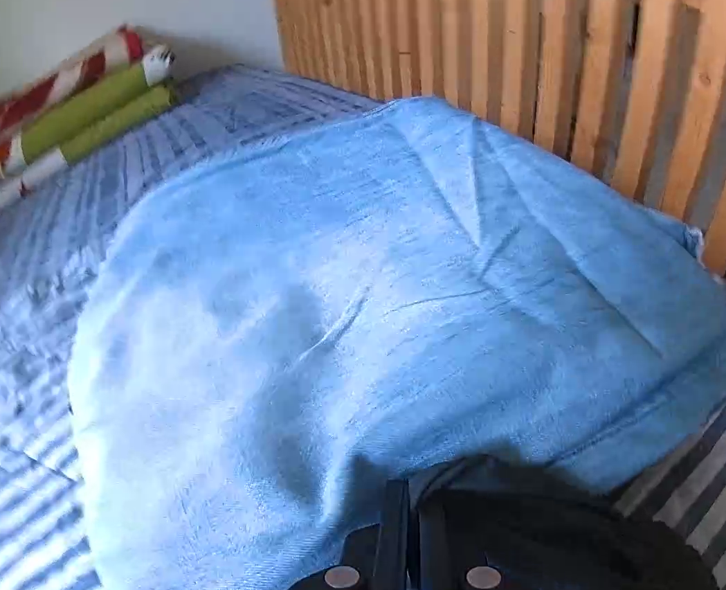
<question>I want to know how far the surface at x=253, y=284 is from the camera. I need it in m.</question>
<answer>0.186 m from the camera.</answer>
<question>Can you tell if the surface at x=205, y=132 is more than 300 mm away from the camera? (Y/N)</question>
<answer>Y.</answer>
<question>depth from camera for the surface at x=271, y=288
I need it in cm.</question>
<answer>Depth: 18.3 cm.</answer>
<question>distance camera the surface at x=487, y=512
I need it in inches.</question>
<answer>The depth is 4.0 in.</answer>
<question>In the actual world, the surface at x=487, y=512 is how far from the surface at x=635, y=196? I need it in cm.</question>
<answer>About 37.3 cm apart.</answer>
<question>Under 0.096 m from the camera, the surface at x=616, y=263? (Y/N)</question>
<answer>N.</answer>
